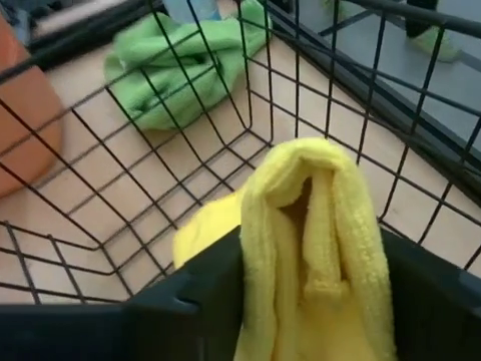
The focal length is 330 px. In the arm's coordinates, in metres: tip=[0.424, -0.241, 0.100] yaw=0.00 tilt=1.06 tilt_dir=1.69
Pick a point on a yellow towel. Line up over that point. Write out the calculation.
Yellow towel: at (317, 317)
Where the gripper would land: (314, 237)
Error right in the image ≈ -0.001 m
Error up in the image ≈ -0.026 m
Image right, in the arm's axes = (cos(yaw), sin(yaw)) = (cos(0.00), sin(0.00)) = (1.000, 0.000)
Image up, in the arm's axes = (-sin(yaw), cos(yaw)) = (0.000, 1.000)
Move = error right · image right + error up · image up = -0.001 · (1.000, 0.000) + (-0.026) · (0.000, 1.000) = (-0.001, -0.026) m
Goal = tip + move = (0.424, -0.241) + (-0.001, -0.026) = (0.423, -0.267) m
Length of the move = √((-0.001)² + (-0.026)²) = 0.026 m
Lined up before the move (within 0.02 m)? 0.026 ≥ 0.02, so no
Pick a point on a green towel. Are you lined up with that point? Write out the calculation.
Green towel: at (138, 43)
Where the gripper would land: (314, 237)
Error right in the image ≈ -0.155 m
Error up in the image ≈ 0.234 m
Image right, in the arm's axes = (cos(yaw), sin(yaw)) = (cos(0.00), sin(0.00)) = (1.000, 0.000)
Image up, in the arm's axes = (-sin(yaw), cos(yaw)) = (0.000, 1.000)
Move = error right · image right + error up · image up = -0.155 · (1.000, 0.000) + 0.234 · (0.000, 1.000) = (-0.155, 0.234) m
Goal = tip + move = (0.424, -0.241) + (-0.155, 0.234) = (0.269, -0.007) m
Length of the move = √((-0.155)² + 0.234²) = 0.281 m
Lined up (within 0.02 m)? 0.281 ≥ 0.02, so no
